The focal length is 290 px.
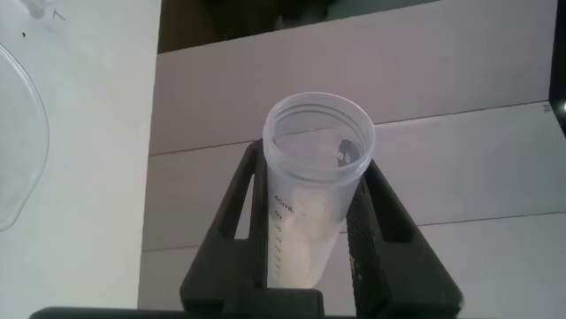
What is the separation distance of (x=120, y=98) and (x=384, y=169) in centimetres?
93.6

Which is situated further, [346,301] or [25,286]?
[346,301]

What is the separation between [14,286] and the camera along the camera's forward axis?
191 mm

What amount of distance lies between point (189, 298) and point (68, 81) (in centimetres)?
27.9

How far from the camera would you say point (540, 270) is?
0.81 meters

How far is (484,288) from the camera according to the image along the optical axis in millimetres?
812

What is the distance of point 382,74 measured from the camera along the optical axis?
1071mm

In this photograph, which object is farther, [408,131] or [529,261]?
[408,131]

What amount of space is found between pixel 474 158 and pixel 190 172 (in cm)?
107.6

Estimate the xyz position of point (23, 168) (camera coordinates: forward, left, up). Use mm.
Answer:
(207, 188, -5)

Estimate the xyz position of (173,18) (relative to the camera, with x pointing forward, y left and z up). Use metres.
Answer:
(2.294, 0.861, 1.159)

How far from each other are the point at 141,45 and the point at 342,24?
84.2cm

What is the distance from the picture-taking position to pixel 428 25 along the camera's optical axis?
1.00m

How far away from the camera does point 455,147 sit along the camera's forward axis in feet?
3.45

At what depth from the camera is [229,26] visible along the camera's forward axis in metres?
3.44

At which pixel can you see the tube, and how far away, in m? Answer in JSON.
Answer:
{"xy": [309, 204], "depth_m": 0.099}

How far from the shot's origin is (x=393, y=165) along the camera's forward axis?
106.4 cm
